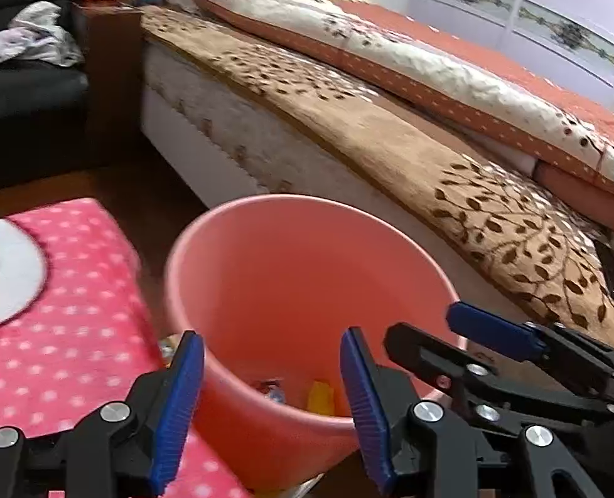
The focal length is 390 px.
[request] How much more distant than the yellow wrapper at x=321, y=396 is the black armchair at x=0, y=78? Round it. Write numbers in words.
[reply] fifteen inches
[request] Tell me how far into the scene the pink tablecloth at x=51, y=341 sits, measured from the camera. Round it. Write numbers in words.
[reply] eight inches
[request] Find the distance between the pink bucket at x=208, y=228 and the camera. Round it. Write numbers in words.
[reply] twelve inches
[request] What's the depth to the spot at x=46, y=82? Round it. Write numbers in words.
[reply] thirty-four inches
[request] Which is at a greater distance from the camera, the spot at x=510, y=396 or the spot at x=296, y=308?
[reply] the spot at x=296, y=308
[request] What is the depth value of the brown leaf-patterned blanket at x=459, y=178? Round it. Write numbers in words.
[reply] twenty-one inches
[request] Work out how far the spot at x=510, y=396 is from the yellow wrapper at x=321, y=396. Round it. Write numbers in words.
[reply] thirteen inches
[request] Give the range difference of the spot at x=167, y=151 relative to the spot at x=230, y=142. Round it. Write numbers in words.
[reply] ten inches
